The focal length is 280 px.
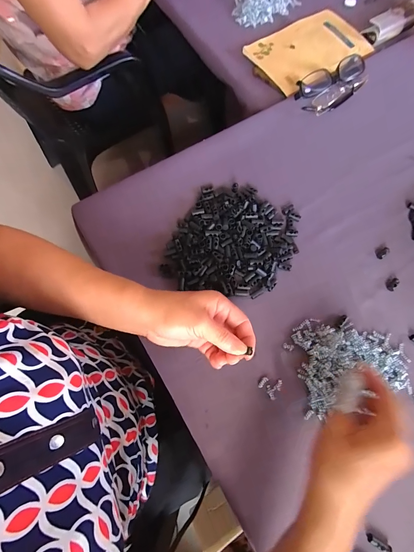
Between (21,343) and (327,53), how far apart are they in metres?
0.69

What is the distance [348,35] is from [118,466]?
0.81 meters

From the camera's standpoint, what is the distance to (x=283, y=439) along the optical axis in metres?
0.33

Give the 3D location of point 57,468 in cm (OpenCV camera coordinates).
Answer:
(-11.8, 15.2, 21.2)

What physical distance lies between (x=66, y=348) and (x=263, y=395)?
23.5 cm

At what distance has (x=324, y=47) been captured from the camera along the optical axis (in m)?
0.55

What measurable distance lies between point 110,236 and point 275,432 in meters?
0.35

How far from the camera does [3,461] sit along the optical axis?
0.18 m

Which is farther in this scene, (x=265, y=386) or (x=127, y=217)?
(x=127, y=217)

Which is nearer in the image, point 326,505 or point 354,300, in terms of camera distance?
point 326,505

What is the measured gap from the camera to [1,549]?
166 mm

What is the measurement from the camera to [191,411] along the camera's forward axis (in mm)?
344

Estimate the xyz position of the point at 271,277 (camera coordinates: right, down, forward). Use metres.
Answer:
(0.091, 0.004, 0.386)

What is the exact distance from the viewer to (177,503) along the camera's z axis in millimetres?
409

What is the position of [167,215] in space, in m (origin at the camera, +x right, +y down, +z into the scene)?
(-0.058, -0.089, 0.420)

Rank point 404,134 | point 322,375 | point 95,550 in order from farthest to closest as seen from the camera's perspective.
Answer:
1. point 404,134
2. point 322,375
3. point 95,550

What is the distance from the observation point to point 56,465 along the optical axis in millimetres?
212

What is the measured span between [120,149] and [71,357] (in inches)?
28.36

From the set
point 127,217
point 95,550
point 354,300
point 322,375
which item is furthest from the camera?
point 127,217

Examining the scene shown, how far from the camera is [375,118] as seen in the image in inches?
18.59

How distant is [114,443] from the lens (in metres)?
0.30

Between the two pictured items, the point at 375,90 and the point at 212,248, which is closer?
the point at 212,248

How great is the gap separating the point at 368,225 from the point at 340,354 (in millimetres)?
201
